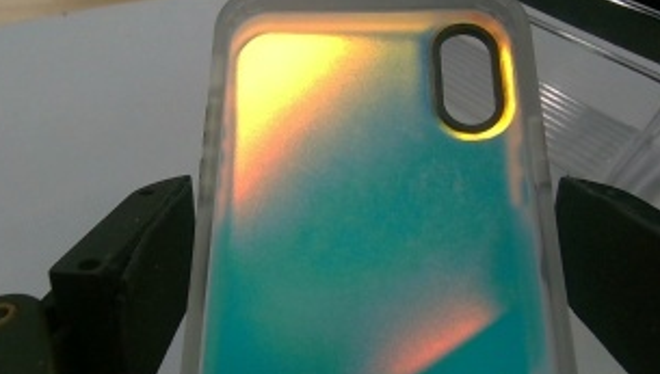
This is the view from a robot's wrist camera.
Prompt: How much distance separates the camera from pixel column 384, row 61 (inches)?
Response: approximately 3.9 in

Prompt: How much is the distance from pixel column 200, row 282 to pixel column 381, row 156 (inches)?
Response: approximately 1.6 in

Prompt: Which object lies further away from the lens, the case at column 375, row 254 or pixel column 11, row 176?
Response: pixel column 11, row 176

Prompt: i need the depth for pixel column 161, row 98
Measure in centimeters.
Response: approximately 28.0 cm

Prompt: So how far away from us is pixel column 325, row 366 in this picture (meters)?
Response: approximately 0.079 m

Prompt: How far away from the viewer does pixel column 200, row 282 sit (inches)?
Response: approximately 3.3 in

